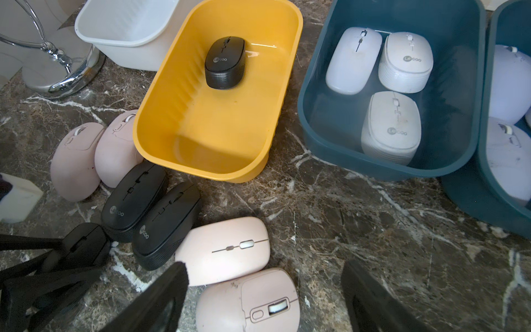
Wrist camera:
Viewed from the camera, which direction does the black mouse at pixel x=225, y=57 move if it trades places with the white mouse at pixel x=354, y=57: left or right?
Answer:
Right.
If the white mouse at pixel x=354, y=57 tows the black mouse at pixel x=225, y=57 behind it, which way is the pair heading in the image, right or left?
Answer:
Right.
